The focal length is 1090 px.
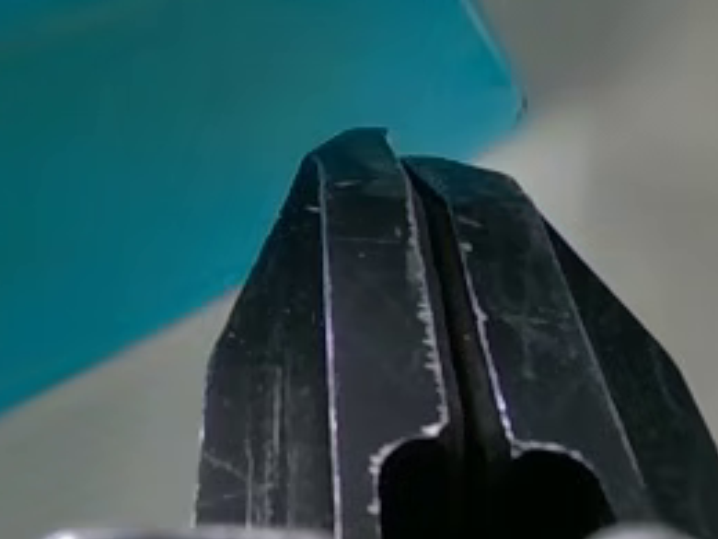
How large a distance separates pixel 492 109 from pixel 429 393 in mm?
43

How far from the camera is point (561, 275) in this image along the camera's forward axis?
74mm

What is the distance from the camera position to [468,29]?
0.314ft

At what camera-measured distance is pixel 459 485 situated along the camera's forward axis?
66mm

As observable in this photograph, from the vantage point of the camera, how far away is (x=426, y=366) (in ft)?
0.213

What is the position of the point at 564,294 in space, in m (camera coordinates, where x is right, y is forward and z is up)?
(0.013, 0.072, -0.001)

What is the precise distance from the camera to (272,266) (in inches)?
2.80

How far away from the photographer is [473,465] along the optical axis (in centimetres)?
6.7

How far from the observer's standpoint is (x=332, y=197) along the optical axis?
2.96 inches

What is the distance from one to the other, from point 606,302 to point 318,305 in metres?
0.019

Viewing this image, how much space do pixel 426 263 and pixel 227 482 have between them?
2.0cm

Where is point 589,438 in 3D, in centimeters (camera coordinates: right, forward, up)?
(1.3, 6.5, -1.0)

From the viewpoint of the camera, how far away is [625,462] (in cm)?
6.5

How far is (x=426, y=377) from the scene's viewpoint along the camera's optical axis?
64mm

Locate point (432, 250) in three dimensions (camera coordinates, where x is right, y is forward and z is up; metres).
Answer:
(0.005, 0.074, 0.001)
